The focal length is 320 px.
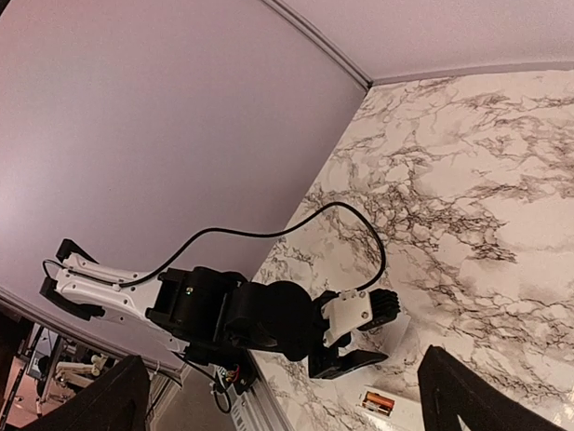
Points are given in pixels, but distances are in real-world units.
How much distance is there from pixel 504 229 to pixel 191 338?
39.3 cm

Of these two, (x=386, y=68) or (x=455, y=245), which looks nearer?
(x=455, y=245)

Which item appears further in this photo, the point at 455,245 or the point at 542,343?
the point at 455,245

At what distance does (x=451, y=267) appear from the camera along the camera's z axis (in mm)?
384

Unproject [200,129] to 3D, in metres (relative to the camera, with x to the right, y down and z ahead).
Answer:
(-0.207, -0.205, 0.732)

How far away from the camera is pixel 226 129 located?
2.483 feet

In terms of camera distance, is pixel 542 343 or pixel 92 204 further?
pixel 92 204

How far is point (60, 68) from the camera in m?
0.561

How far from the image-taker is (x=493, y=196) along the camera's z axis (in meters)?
0.376

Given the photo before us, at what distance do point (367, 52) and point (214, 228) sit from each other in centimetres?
59.6

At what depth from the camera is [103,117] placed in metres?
0.634

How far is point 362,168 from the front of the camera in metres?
0.658

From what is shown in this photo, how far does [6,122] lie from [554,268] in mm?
1030

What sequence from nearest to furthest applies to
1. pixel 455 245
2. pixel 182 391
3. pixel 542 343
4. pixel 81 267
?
pixel 542 343
pixel 81 267
pixel 455 245
pixel 182 391

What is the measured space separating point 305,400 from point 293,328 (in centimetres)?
26.3

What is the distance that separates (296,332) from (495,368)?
226 mm

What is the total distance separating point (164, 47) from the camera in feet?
2.138

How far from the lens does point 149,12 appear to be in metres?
0.615

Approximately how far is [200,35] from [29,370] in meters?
4.266

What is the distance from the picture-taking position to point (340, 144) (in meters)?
0.787

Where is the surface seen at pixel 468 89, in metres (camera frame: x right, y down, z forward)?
(0.339, -0.232, 0.501)

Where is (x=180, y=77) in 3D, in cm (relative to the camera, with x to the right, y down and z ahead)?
(-25.2, -32.7, 68.4)

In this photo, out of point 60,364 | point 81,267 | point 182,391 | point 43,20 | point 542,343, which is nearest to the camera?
point 542,343
